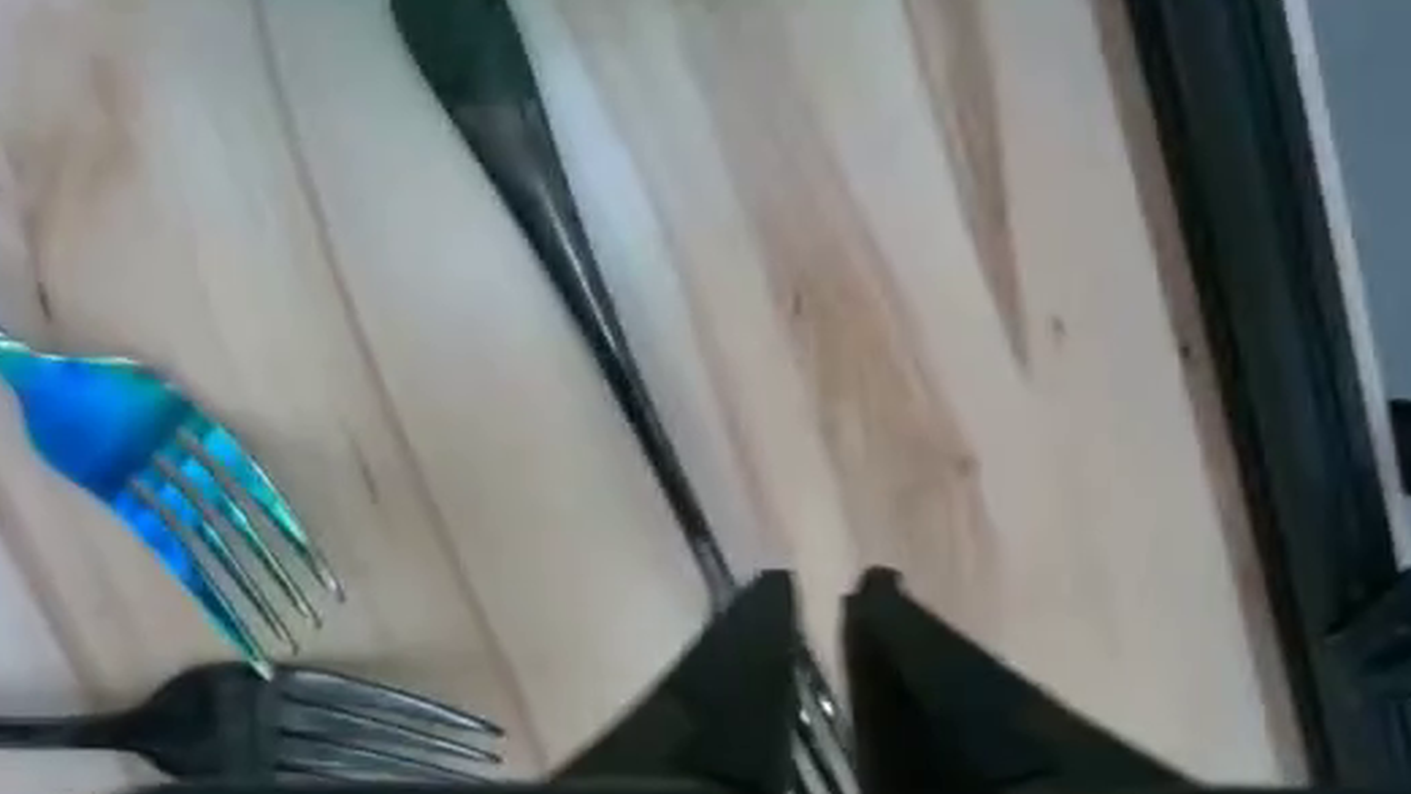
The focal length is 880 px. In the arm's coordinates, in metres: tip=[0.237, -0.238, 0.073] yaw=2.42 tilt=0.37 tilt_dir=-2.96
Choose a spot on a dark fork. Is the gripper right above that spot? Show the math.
Dark fork: at (591, 323)
Spot straight below the gripper: (692, 519)
Gap right in the image ≈ -0.021 m
Gap up in the image ≈ 0.040 m
Image right, in the arm's axes = (cos(yaw), sin(yaw)) = (cos(2.42), sin(2.42)) = (-0.751, 0.661)
Image up, in the arm's axes = (-sin(yaw), cos(yaw)) = (-0.661, -0.751)
Move = gap right × image right + gap up × image up = -0.021 × (-0.751, 0.661) + 0.040 × (-0.661, -0.751) = (-0.011, -0.044) m
Target = tip + move = (0.237, -0.238) + (-0.011, -0.044) = (0.226, -0.282) m
Distance to move = √((-0.011)² + (-0.044)²) = 0.045 m
Lined up (within 0.02 m)? 0.045 ≥ 0.02, so no
